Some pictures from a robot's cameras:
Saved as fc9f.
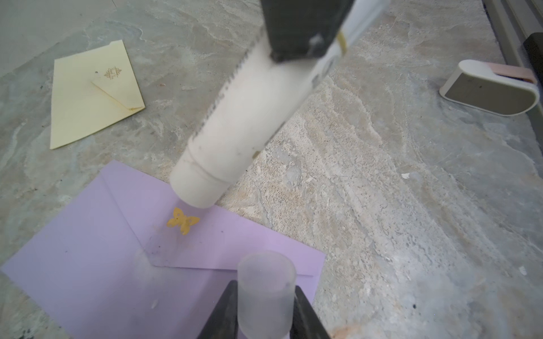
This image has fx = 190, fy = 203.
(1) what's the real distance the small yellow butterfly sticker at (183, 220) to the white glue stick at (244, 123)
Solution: Roughly 0.121 m
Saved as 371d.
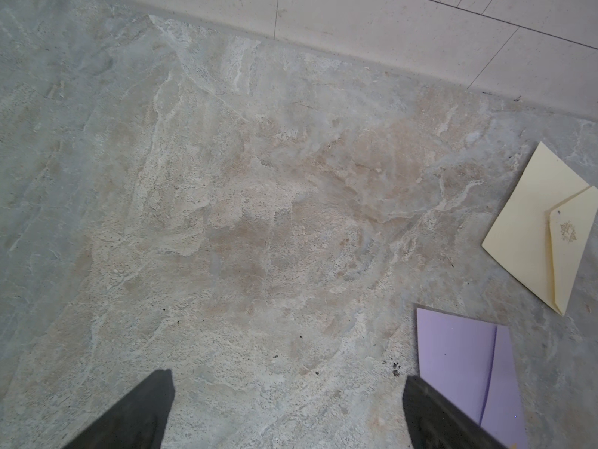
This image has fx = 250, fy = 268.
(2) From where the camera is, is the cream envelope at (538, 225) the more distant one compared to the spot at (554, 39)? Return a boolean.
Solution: False
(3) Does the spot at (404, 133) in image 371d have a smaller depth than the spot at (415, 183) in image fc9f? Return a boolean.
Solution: False
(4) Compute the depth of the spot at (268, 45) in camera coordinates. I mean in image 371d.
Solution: Roughly 0.367 m
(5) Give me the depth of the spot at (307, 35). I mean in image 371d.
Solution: Roughly 0.398 m
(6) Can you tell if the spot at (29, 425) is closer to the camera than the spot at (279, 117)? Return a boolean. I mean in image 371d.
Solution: True
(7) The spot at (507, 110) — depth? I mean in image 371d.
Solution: Roughly 0.420 m
